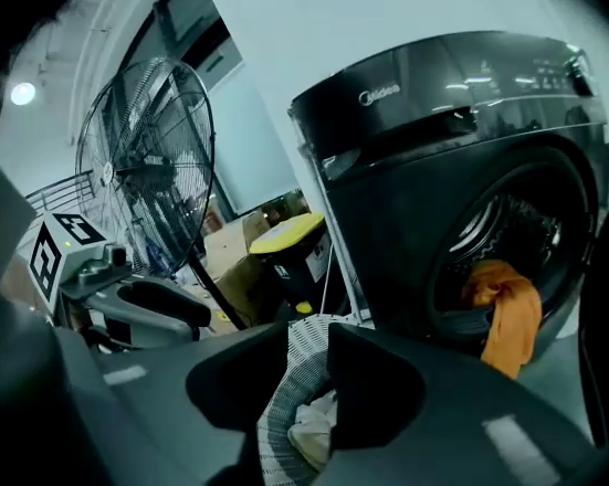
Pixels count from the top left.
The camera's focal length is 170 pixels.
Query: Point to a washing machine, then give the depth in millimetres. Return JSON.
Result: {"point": [457, 162], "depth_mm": 134}
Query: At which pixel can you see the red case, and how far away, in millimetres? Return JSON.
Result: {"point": null, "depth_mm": null}
